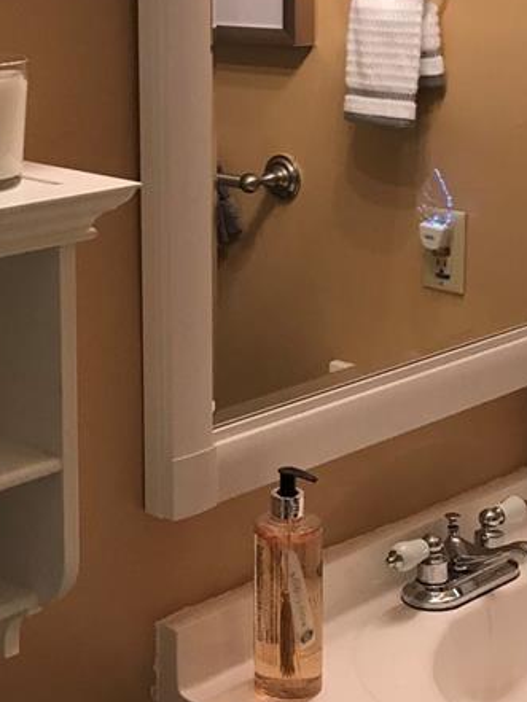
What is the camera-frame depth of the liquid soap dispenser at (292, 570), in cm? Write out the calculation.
Opposite edges: (288, 466), (288, 701)
Physical size parallel to the image plane: about 22.5 cm
Size in pixels = 701 - 466 = 235 px
Focal length: about 1540 px
Distance from the camera = focal length * physical size / size in pixels = 1540 * 22.5 / 235 = 147.4 cm
